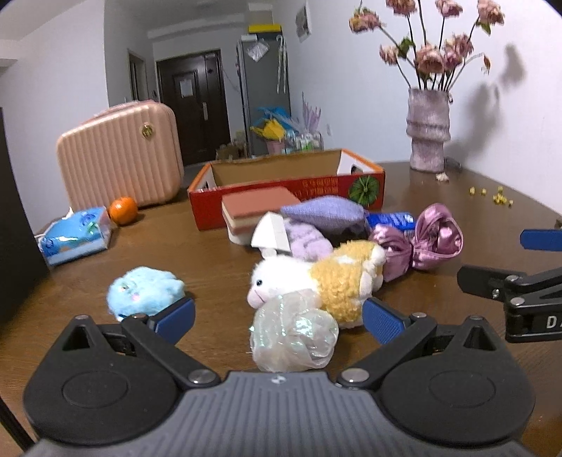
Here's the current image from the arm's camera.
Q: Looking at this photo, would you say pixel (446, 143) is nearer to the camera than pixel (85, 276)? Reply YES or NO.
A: NO
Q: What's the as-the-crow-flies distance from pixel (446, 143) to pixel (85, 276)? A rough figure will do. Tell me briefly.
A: 1082 millimetres or so.
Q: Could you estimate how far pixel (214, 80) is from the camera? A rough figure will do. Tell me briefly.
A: 3956 millimetres from the camera.
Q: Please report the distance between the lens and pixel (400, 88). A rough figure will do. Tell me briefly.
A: Looks like 945 millimetres.
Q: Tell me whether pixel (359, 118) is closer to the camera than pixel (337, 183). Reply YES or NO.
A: NO
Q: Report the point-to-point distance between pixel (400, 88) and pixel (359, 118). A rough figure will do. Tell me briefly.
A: Around 463 millimetres, point to point.
